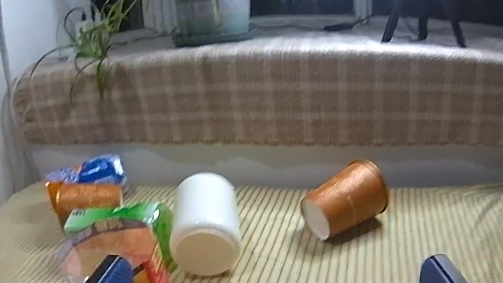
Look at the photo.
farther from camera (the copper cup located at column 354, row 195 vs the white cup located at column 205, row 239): The copper cup.
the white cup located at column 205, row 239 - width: 2.5 inches.
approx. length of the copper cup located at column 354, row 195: 3.9 inches.
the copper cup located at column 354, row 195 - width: 2.3 inches.
